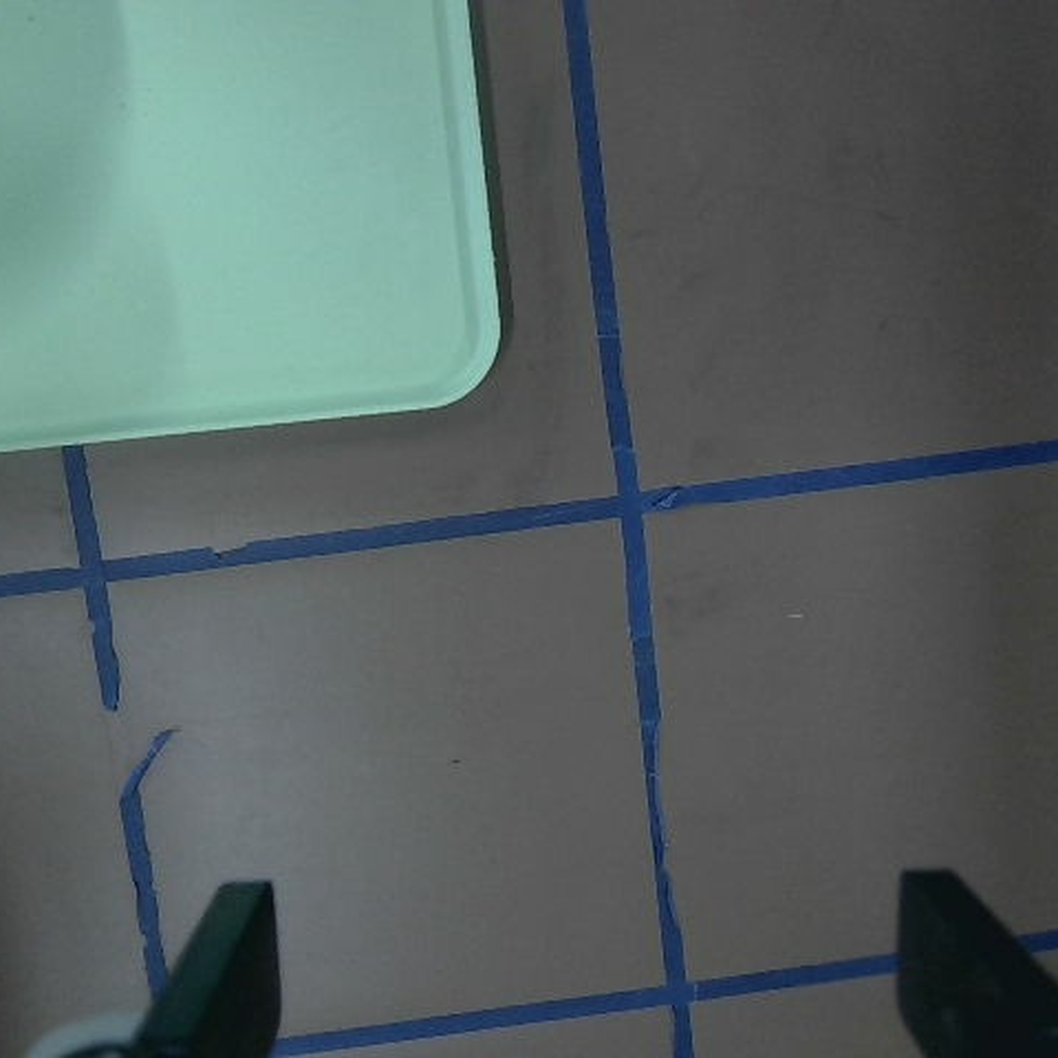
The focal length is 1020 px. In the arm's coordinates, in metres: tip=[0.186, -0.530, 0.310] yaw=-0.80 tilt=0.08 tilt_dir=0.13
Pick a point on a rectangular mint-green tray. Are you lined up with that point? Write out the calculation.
Rectangular mint-green tray: pixel (219, 221)
Going straight down, the gripper lands at: (506, 629)
Gap right in the picture ≈ -0.121 m
Gap up in the picture ≈ 0.183 m
Picture right, in the arm's axes = (cos(yaw), sin(yaw)) = (cos(-0.80), sin(-0.80)) = (0.697, -0.717)
Picture up, in the arm's axes = (-sin(yaw), cos(yaw)) = (0.717, 0.697)
Move = gap right × picture right + gap up × picture up = -0.121 × (0.697, -0.717) + 0.183 × (0.717, 0.697) = (0.047, 0.214) m
Target = tip + move = (0.186, -0.530) + (0.047, 0.214) = (0.233, -0.316) m
Length of the move = √(0.047² + 0.214²) = 0.219 m
Lined up (within 0.02 m)? 0.219 ≥ 0.02, so no
